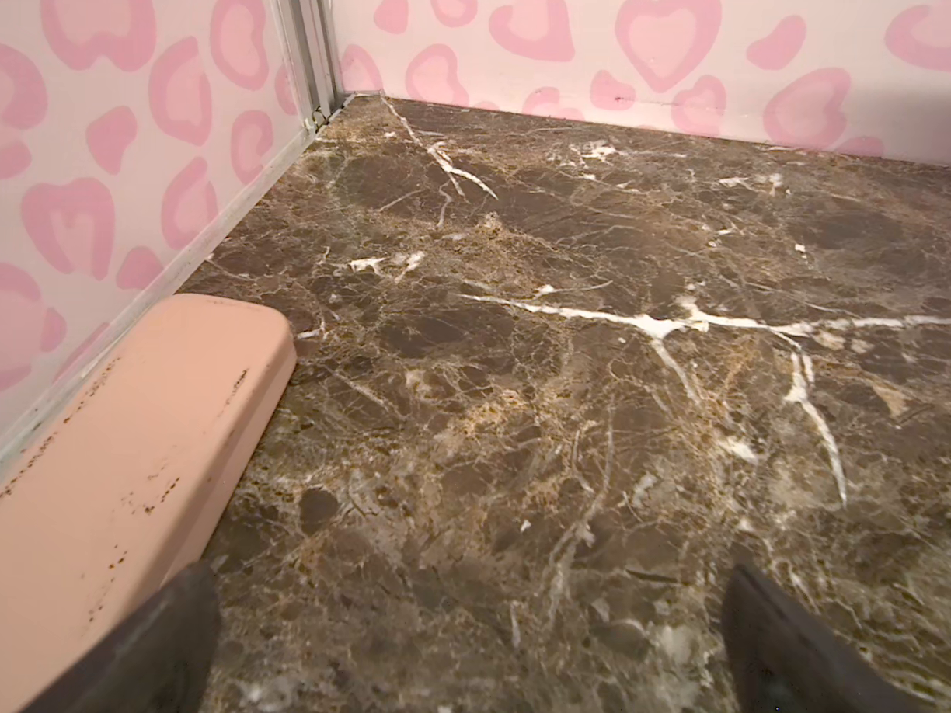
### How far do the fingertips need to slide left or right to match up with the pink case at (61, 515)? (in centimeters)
left: 13.2

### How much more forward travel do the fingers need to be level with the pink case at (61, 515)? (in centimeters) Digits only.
6.5

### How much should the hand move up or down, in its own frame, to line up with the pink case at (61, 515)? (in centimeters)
down: 5.2

